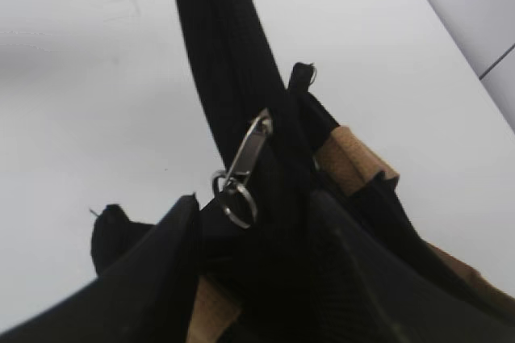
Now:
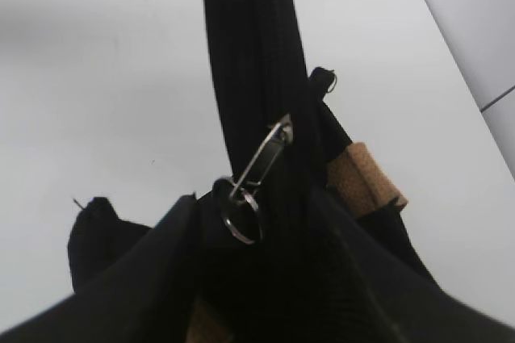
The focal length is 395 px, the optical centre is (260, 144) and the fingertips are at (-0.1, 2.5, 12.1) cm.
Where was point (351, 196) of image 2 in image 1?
[342, 176]
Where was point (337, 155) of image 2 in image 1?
[325, 140]
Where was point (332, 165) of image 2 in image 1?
[322, 150]
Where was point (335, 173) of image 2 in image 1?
[325, 157]
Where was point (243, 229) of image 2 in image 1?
[240, 215]
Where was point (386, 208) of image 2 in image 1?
[373, 184]
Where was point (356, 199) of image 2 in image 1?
[347, 179]
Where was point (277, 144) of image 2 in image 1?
[258, 136]
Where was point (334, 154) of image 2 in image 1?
[323, 139]
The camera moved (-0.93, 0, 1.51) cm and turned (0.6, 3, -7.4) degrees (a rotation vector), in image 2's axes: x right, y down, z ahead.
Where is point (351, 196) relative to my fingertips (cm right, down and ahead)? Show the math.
Same point in image 1: (342, 176)
Lens distortion: small
Corrected for the turn = (342, 176) rotated by (-0.6, -3, 7.4) degrees = (316, 189)
Shift in x = 316 − 351 = -35 px
Pixels from centre = 316 − 260 = 56 px
Depth = (focal length × move right − pixels from centre × move ahead) / shift = (395 × (-0.93) − 56 × 1.51) / (-35) = (-367.35 − 84.56) / (-35) = -451.91 / (-35) = 12.9 cm
Right of the camera = (x − centre x) × depth / focal length = (351 − 260) × 12.9 / 395 = 3.0 cm
Down from the camera = (y − centre y) × depth / focal length = (196 − 144) × 12.9 / 395 = 1.7 cm
Offset = (right, down, depth) − fingertips = (3.0, 1.7, 12.9) − (-0.1, 2.5, 12.1) = (3.1, -0.8, 0.8) cm
Is that point where the fingertips would close? maybe
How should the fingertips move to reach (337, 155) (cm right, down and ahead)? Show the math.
Same point in image 1: (325, 140)
Lens distortion: small
Corrected for the turn = (325, 140) rotated by (-0.6, -3, 7.4) degrees = (304, 151)
Shift in x = 304 − 337 = -33 px
Pixels from centre = 304 − 260 = 44 px
Depth = (focal length × move right − pixels from centre × move ahead) / shift = (395 × (-0.93) − 44 × 1.51) / (-33) = (-367.35 − 66.44) / (-33) = -433.79 / (-33) = 13.1 cm
Right of the camera = (x − centre x) × depth / focal length = (337 − 260) × 13.1 / 395 = 2.6 cm
Down from the camera = (y − centre y) × depth / focal length = (155 − 144) × 13.1 / 395 = 0.4 cm
Offset = (right, down, depth) − fingertips = (2.6, 0.4, 13.1) − (-0.1, 2.5, 12.1) = (2.7, -2.1, 1.0) cm
Is that point where the fingertips would close? no
